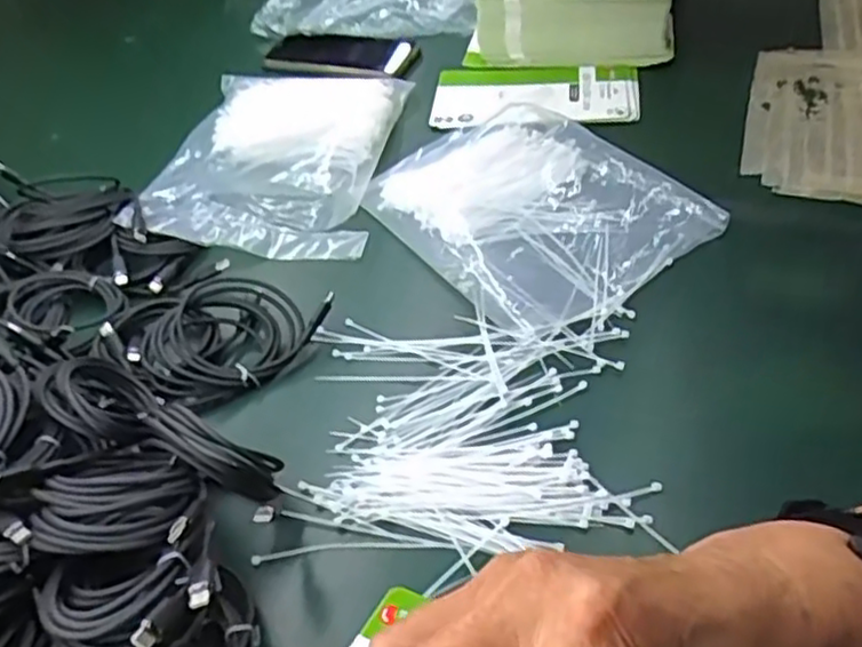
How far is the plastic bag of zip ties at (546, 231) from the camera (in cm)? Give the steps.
Endpoints: (363, 201), (729, 219)
Physical size ≈ 28.4 cm
Size in the image = √((729 - 363)² + (219 - 201)²) = 366 px
Focal length ≈ 780 px
Distance from the camera = focal length · physical size / size in the image = 780 · 28.4 / 366 = 60.5 cm
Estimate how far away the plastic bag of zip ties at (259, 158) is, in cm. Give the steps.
Endpoints: (147, 228), (412, 84)
Physical size ≈ 26.5 cm
Size in the image = √((412 - 147)² + (228 - 84)²) = 302 px
Distance from the camera = focal length · physical size / size in the image = 780 · 26.5 / 302 = 68.4 cm
